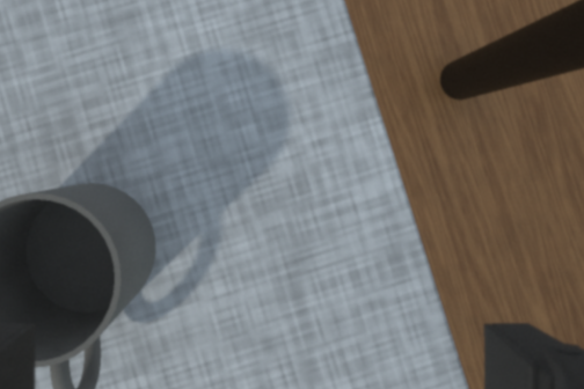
Tell me how far the end effector's fingertips are from the mug. Answer in cm. Roughly is fine. Return JSON. -> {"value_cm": 28}
which direction should the robot hand go, and how much, to face the surface at x=154, y=71 straight on
Answer in cm. Roughly is fine. Return JSON. Count right and down as positive. -> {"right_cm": -8, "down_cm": -10}
I need to know whether the surface at x=88, y=204 is less than 8 centimeters from the hand's fingertips. Return JSON. -> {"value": false}
Where's the surface at x=199, y=257 relative to the claw, left or right? Return JSON. -> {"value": "left"}
How far ahead along the tool axis is the surface at x=199, y=257 from the TCP (cm)? Roughly is fine. Return JSON. -> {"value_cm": 25}
Ignoring left-right and up-down, how far ahead of the fingers along the gripper's axis is the surface at x=154, y=71 (cm)? Roughly is fine. Return JSON. -> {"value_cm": 25}
